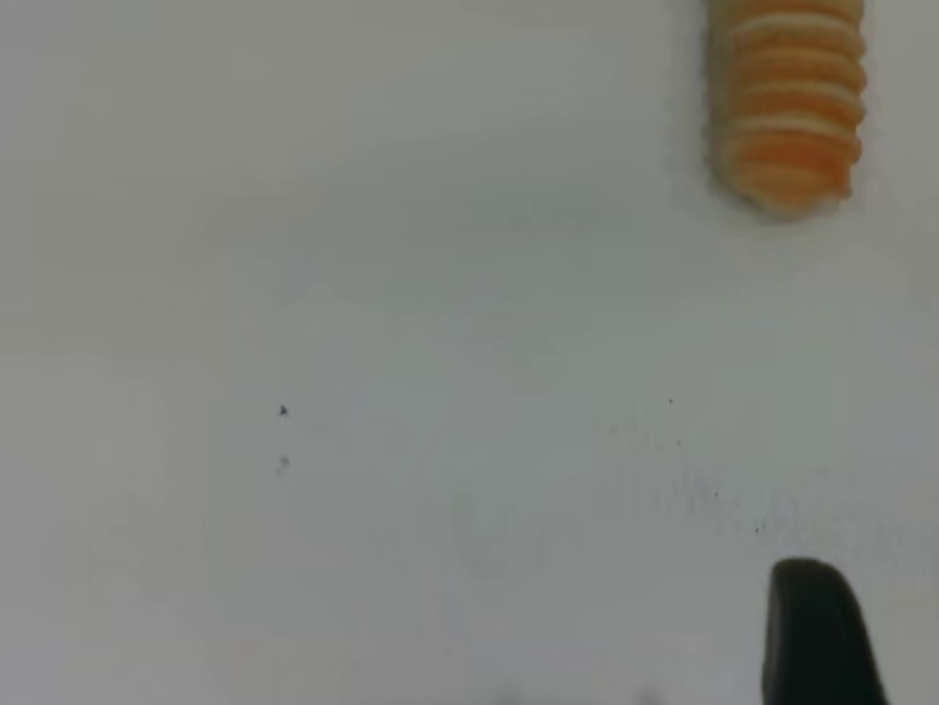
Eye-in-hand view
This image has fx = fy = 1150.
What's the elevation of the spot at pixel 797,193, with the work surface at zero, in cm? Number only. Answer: 2.7
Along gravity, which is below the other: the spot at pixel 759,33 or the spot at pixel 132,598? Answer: spot at pixel 132,598
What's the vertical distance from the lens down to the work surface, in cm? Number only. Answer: 45.3
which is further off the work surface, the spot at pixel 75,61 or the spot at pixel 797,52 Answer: spot at pixel 797,52
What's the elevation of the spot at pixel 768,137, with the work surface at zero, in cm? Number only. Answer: 3.8
